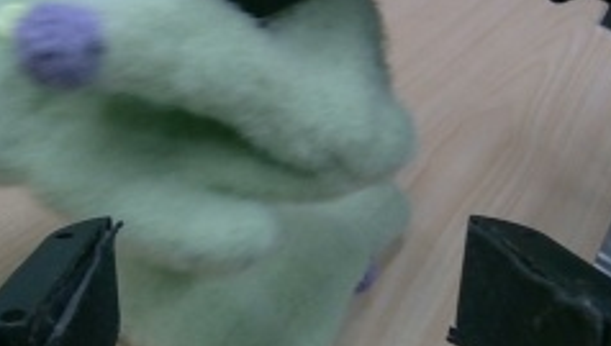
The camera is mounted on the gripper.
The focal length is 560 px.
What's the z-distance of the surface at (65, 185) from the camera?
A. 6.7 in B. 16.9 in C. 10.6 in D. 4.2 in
D. 4.2 in
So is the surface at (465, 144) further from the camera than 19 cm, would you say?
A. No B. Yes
B. Yes
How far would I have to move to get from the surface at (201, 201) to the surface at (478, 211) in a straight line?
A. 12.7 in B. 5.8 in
B. 5.8 in
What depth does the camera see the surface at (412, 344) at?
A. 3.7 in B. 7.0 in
B. 7.0 in
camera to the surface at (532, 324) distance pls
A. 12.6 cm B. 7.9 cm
B. 7.9 cm
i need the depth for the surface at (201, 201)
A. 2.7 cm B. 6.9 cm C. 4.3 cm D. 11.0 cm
D. 11.0 cm
